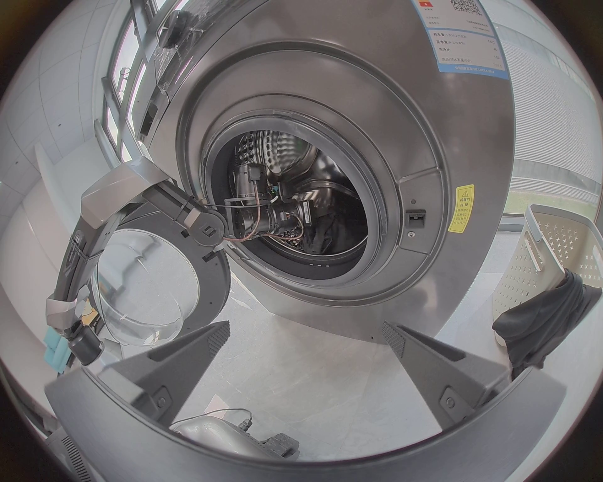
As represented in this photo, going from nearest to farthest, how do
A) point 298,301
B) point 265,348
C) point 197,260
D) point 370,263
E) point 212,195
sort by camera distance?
point 370,263 → point 212,195 → point 197,260 → point 298,301 → point 265,348

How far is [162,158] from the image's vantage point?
0.863ft

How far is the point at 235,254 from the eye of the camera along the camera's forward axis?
417 mm

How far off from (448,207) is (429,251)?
64mm

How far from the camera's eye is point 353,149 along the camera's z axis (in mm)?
138

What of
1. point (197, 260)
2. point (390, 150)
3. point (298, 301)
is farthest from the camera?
point (298, 301)

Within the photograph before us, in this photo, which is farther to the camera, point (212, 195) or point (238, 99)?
point (212, 195)

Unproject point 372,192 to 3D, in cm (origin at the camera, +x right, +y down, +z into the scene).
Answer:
(7.4, -5.1, 16.0)

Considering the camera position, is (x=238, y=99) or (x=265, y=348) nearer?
(x=238, y=99)

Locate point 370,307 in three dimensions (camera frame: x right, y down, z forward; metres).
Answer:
(0.139, 0.136, 0.301)

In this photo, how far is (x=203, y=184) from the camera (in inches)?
10.59

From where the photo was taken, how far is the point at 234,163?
0.279 meters

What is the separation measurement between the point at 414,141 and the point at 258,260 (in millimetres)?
360

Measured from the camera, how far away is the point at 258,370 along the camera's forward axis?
49.1 cm

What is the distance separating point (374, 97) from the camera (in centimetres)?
9.9

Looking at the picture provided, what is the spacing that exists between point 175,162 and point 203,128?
0.130m

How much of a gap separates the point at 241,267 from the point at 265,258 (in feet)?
0.338

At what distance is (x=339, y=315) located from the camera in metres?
0.384

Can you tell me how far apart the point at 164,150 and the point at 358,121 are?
36.1 cm

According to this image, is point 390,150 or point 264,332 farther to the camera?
point 264,332

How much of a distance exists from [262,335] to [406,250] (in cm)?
63.7

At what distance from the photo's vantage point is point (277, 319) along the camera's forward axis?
0.642m

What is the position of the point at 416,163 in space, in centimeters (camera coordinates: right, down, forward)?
(10.4, -7.0, 12.1)
